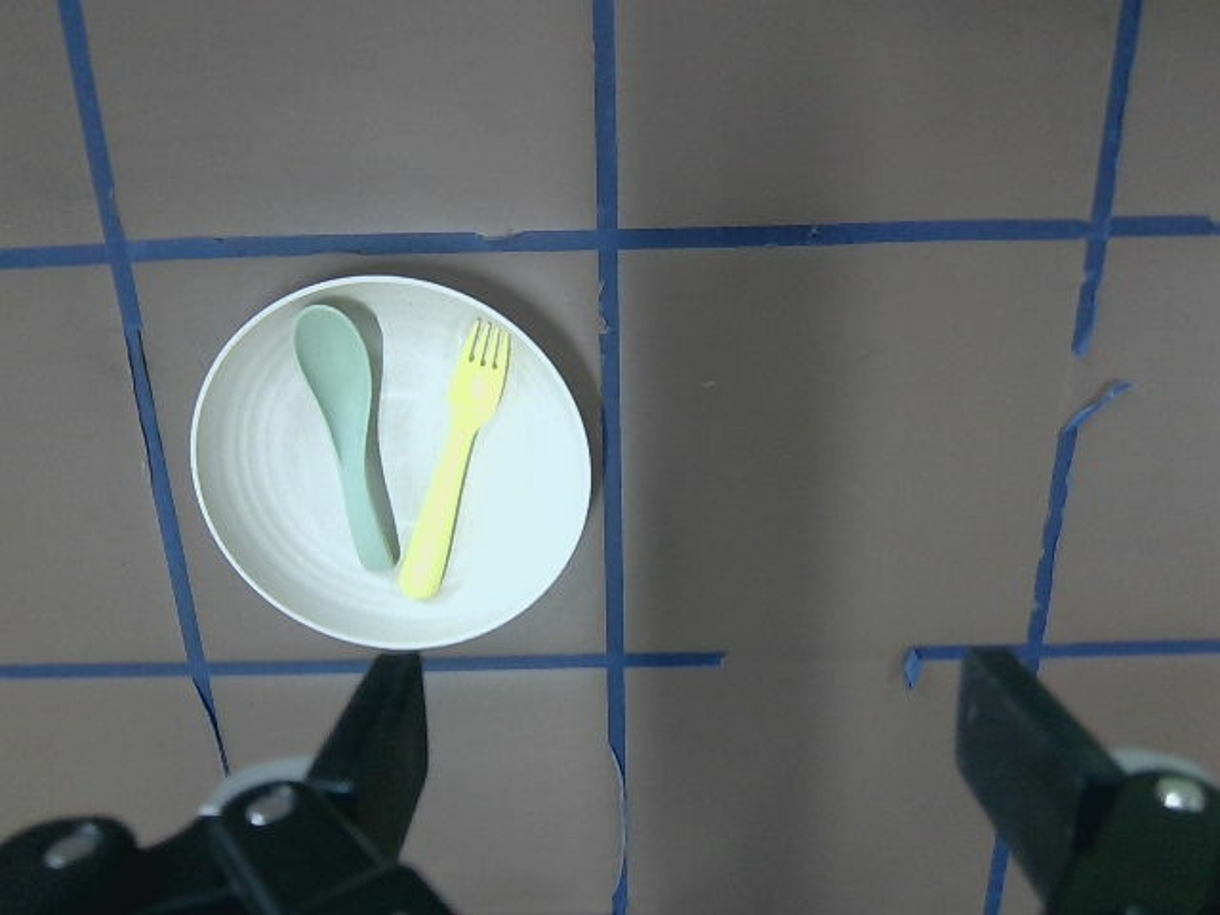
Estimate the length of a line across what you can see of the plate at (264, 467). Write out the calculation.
Real span ≈ 20.0 cm
Edges: (193, 463), (589, 463)
Span in the image = 589 − 193 = 396 px
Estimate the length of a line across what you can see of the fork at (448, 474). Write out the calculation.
Real span ≈ 15.2 cm
Edges: (410, 594), (496, 326)
Span in the image = √((496 − 410)² + (594 − 326)²) = 281 px
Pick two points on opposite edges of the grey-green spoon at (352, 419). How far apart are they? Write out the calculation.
Real span ≈ 13.9 cm
Edges: (317, 305), (396, 560)
Span in the image = √((396 − 317)² + (560 − 305)²) = 267 px
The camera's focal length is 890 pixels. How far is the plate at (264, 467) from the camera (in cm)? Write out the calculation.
Distance = focal length × real span / span in the image = 890 × 20.0 / 396 = 44.9 cm
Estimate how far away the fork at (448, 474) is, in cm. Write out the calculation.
Distance = focal length × real span / span in the image = 890 × 15.2 / 281 = 48.1 cm
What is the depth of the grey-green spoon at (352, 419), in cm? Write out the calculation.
Distance = focal length × real span / span in the image = 890 × 13.9 / 267 = 46.3 cm
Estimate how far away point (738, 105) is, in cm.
41.4
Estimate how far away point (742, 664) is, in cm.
50.9
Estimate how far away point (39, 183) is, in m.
0.422
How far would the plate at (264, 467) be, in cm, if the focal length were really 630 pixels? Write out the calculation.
Distance = focal length × real span / span in the image = 630 × 20.0 / 396 = 31.8 cm
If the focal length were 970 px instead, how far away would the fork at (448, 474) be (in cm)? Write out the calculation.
Distance = focal length × real span / span in the image = 970 × 15.2 / 281 = 52.5 cm
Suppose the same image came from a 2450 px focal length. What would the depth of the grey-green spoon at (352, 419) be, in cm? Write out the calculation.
Distance = focal length × real span / span in the image = 2450 × 13.9 / 267 = 127.5 cm
